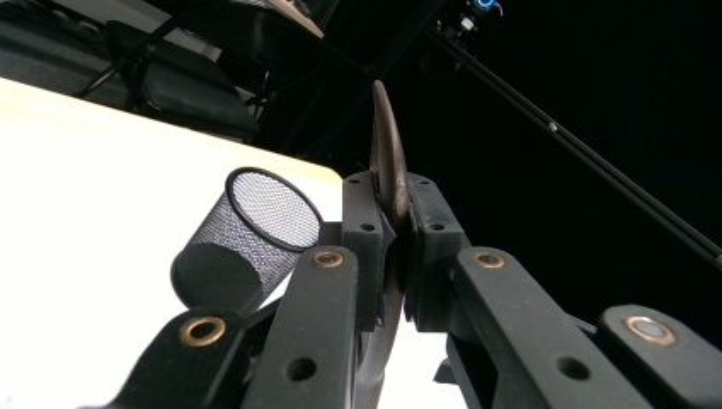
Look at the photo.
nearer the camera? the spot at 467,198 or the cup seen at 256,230 the cup seen at 256,230
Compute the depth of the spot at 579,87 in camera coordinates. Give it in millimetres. about 1111 millimetres
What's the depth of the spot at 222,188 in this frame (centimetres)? about 43.0 centimetres
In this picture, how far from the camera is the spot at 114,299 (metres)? about 0.253 metres
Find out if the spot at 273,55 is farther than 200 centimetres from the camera no
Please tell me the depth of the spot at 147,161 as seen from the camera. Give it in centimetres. about 37.9 centimetres
